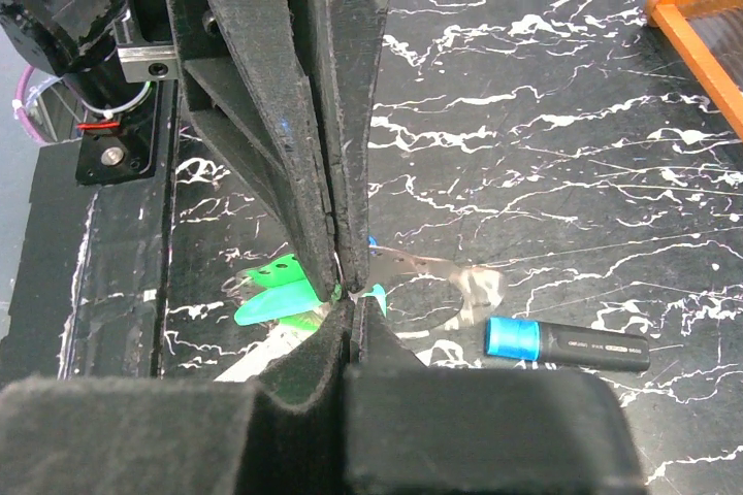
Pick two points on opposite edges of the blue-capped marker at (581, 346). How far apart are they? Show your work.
Physical size ~ 10.6 cm
Edge pixels: (484, 335), (648, 355)
Apparent size = sqrt((648 - 484)**2 + (355 - 335)**2) = 165 px
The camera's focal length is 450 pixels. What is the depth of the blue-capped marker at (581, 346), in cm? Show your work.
Depth = focal length * physical size / apparent size = 450 * 10.6 / 165 = 28.9 cm
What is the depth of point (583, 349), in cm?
29.3
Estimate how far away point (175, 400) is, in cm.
3.2
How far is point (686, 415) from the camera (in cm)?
28.4
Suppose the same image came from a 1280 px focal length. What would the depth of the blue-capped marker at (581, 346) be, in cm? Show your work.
Depth = focal length * physical size / apparent size = 1280 * 10.6 / 165 = 82.2 cm
